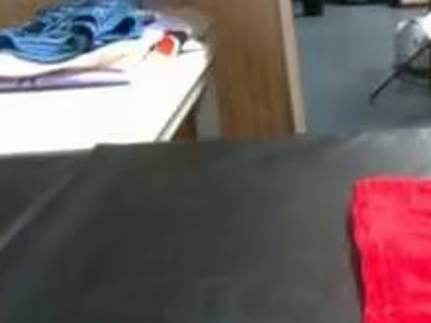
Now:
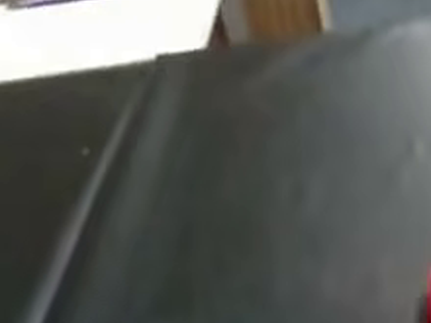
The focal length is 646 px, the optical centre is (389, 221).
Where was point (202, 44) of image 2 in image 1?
[154, 138]
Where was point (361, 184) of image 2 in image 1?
[291, 292]
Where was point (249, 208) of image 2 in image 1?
[149, 310]
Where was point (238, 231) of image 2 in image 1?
out of view
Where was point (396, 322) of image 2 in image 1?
out of view
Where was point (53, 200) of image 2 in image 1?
out of view
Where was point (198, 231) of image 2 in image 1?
out of view
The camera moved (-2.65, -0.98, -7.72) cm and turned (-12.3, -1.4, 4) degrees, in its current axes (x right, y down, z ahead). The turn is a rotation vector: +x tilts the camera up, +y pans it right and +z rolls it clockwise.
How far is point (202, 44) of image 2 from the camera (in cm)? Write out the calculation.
Same point in image 1: (154, 138)
Lens distortion: small
With the camera's turn undone = (154, 138) rotated by (12.3, 1.4, -4) degrees = (150, 9)
Disparity in x = 150 - 202 = -52 px
Pixels from centre = 150 - 389 = -239 px
Depth = (focal length * move right - pixels from centre * move ahead) / disparity = (646 * (-2.65) - (-239) * (-7.72)) / (-52) = (-1711.9 - 1845.08) / (-52) = -3556.98 / (-52) = 68.4 cm
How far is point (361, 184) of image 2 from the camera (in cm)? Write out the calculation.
Same point in image 1: (291, 292)
Lens distortion: small
With the camera's turn undone = (291, 292) rotated by (12.3, 1.4, -4) degrees = (308, 159)
Disparity in x = 308 - 361 = -53 px
Pixels from centre = 308 - 389 = -81 px
Depth = (focal length * move right - pixels from centre * move ahead) / disparity = (646 * (-2.65) - (-81) * (-7.72)) / (-53) = (-1711.9 - 625.32) / (-53) = -2337.22 / (-53) = 44.1 cm
